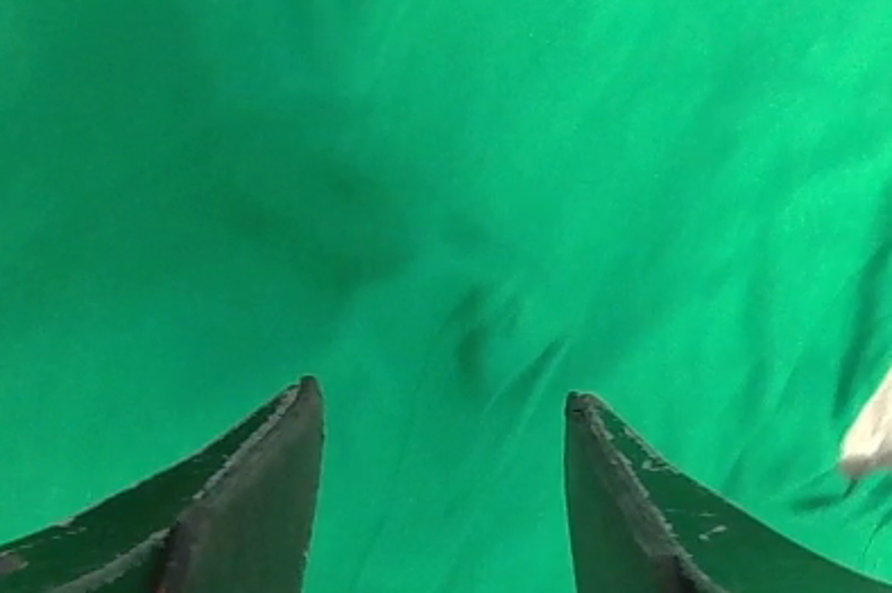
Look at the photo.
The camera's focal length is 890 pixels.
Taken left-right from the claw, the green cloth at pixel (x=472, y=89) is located 4 mm right.
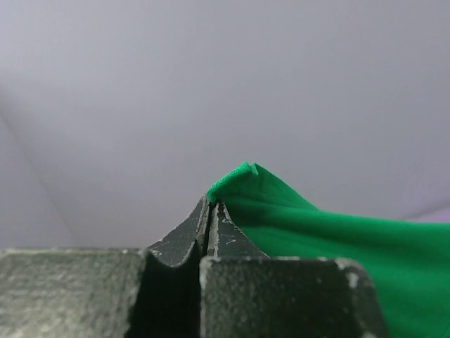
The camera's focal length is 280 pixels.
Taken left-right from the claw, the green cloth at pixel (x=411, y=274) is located 136 mm right.
